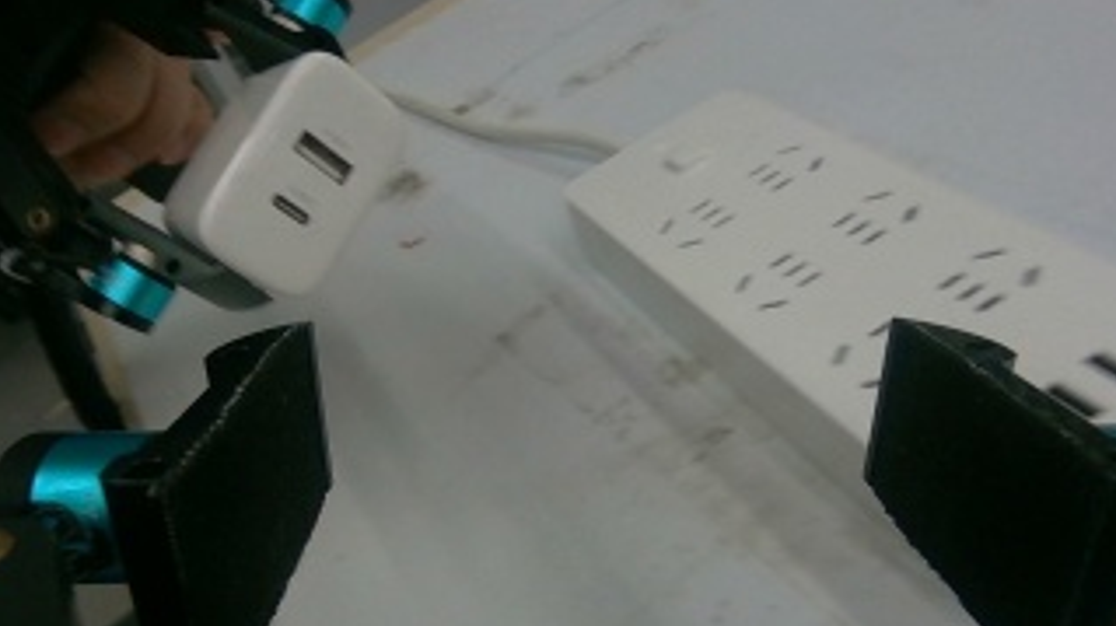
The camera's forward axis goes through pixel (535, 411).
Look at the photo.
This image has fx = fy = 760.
Operator: What are the camera-frame x, y, z coordinates of the charger, in cm? The axes are x right, y down, z forward.
Robot: (-5.4, -5.4, 16.4)
Operator: how far is the power strip from the camera along each axis (x right, y down, z forward)? give three numbers in cm.
Robot: (10.0, -3.6, 21.8)
